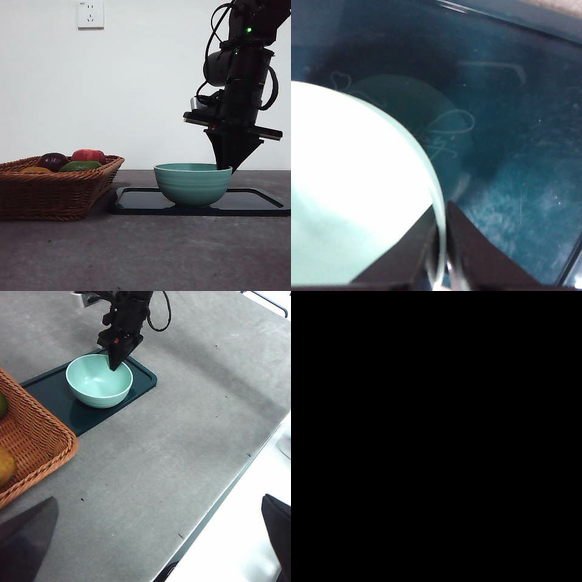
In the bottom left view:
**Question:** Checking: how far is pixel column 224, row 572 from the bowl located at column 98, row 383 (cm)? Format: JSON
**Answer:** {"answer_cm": 40.9}

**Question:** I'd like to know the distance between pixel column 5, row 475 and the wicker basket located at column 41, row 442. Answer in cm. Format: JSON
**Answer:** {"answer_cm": 8.3}

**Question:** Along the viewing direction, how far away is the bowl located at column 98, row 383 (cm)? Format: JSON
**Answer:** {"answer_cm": 56.9}

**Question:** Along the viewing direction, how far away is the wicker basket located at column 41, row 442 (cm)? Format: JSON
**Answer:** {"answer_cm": 45.4}

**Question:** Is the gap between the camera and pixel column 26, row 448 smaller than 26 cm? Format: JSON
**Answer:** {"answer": false}

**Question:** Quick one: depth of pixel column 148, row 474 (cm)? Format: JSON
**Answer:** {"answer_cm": 46.7}

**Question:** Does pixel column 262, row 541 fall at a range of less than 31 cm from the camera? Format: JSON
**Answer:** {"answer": false}

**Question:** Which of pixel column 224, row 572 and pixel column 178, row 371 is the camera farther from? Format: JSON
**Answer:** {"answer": "pixel column 178, row 371"}

